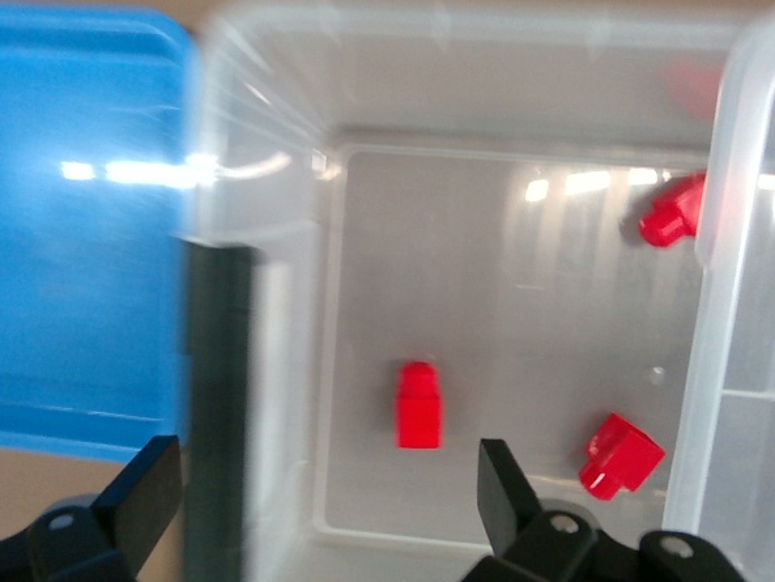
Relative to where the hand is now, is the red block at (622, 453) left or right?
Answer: right
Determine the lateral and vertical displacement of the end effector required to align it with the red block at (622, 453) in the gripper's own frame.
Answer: right 0.196 meters / down 0.080 meters
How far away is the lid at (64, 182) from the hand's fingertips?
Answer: 0.346 meters
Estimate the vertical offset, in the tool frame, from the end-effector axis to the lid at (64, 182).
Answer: up 0.115 meters
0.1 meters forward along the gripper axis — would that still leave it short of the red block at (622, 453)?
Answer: yes
